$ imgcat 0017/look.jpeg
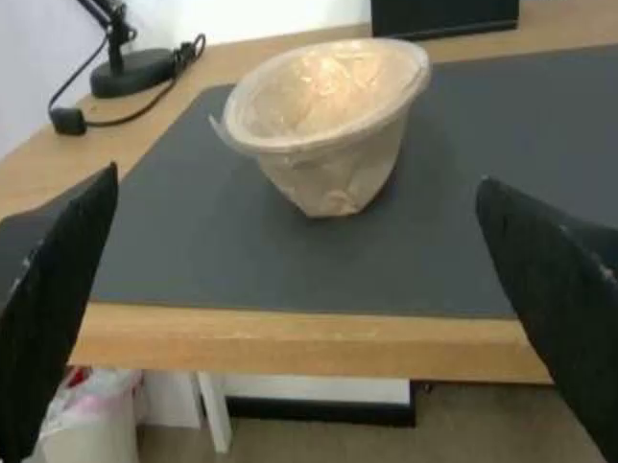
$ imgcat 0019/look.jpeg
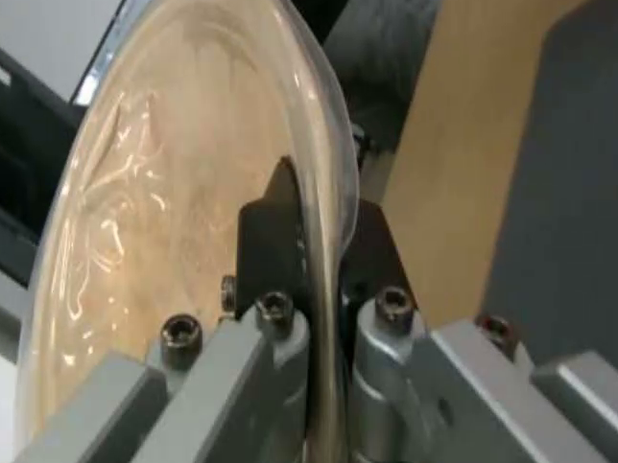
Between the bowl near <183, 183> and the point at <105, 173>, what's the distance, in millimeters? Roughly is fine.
37 mm
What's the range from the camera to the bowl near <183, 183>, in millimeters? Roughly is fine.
173 mm
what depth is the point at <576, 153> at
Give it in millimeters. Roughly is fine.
430 mm
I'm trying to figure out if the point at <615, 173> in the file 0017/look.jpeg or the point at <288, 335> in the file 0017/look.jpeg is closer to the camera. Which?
The point at <288, 335> in the file 0017/look.jpeg
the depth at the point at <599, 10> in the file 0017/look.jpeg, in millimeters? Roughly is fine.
660 mm
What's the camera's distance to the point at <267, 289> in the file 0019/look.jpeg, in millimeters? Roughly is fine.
101 mm
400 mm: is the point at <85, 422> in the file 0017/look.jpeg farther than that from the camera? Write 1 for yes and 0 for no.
1
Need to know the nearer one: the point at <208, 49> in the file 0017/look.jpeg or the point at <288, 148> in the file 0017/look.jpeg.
The point at <288, 148> in the file 0017/look.jpeg
